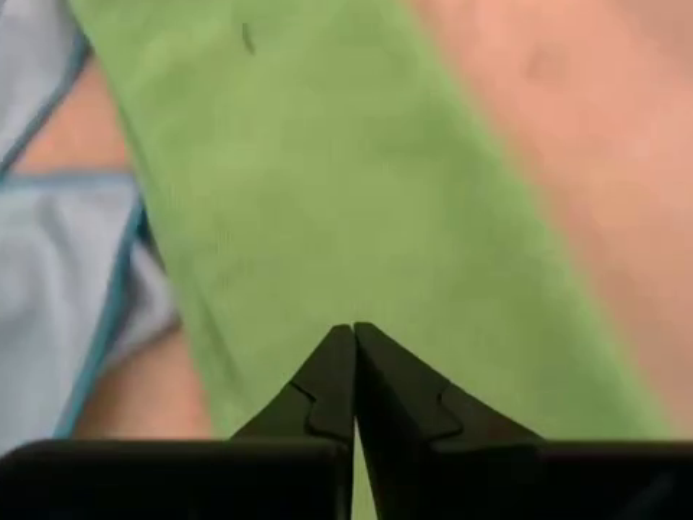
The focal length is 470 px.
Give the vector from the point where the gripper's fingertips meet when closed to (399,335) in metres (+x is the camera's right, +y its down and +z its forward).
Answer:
(0.020, 0.011, 0.078)

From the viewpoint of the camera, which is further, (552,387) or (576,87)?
(576,87)

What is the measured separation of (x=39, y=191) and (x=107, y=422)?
11.3 cm

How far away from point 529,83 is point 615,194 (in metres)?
0.059

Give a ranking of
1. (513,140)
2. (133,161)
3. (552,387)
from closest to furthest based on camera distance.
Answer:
(552,387)
(513,140)
(133,161)

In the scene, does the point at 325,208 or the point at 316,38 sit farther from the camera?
the point at 316,38

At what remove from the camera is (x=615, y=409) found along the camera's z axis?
0.171 m

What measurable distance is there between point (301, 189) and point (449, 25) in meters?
0.103

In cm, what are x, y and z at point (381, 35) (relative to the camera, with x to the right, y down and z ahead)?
(1.6, -10.6, 22.3)

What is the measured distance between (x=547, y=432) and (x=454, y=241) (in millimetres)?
77

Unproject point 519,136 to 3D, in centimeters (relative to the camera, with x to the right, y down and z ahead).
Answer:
(7.1, -5.2, 20.2)

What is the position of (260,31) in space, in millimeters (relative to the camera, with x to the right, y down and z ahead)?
(-44, -116, 233)

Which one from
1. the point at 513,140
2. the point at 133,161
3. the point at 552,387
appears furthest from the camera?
the point at 133,161

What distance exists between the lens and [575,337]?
17.9 centimetres

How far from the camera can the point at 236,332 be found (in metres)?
0.195

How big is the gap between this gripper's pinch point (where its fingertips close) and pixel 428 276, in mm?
89

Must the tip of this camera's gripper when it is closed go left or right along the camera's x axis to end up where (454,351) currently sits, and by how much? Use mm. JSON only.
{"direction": "right", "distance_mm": 40}

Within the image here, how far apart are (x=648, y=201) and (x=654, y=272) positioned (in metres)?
0.028

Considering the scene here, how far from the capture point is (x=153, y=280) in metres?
0.205

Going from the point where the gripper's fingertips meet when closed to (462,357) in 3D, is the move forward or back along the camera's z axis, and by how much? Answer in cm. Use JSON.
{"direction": "forward", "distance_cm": 7.3}

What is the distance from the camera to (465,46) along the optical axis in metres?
0.216

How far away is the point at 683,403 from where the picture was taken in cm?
16.9

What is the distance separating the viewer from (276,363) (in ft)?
0.624

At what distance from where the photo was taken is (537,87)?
207 millimetres

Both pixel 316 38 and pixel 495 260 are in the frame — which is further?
pixel 316 38

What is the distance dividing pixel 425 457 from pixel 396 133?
0.171 meters

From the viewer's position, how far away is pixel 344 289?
195 millimetres
